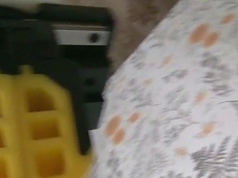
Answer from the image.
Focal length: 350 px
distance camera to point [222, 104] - 40.3 cm.
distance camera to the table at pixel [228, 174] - 33.7 cm.
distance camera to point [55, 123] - 13.3 cm.
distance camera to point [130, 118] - 55.6 cm.
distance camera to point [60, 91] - 13.7 cm.
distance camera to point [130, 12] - 74.1 cm.
